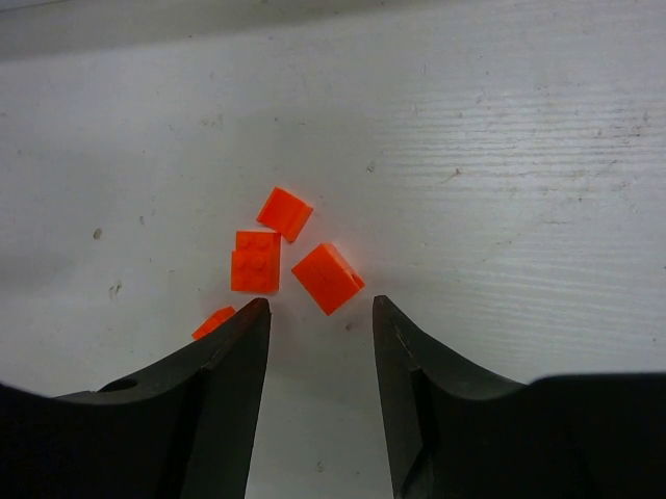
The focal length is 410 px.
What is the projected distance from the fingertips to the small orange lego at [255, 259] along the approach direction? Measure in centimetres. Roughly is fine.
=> 2 centimetres
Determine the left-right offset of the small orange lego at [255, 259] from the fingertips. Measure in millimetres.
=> left by 26 millimetres
